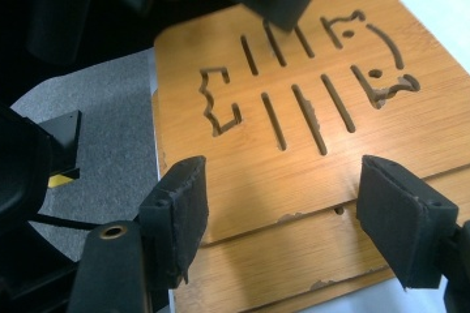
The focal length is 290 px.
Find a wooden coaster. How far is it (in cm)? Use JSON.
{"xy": [282, 103], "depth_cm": 13.1}
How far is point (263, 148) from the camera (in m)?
0.126
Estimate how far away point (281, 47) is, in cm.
15.9
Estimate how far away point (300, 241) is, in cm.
10.3
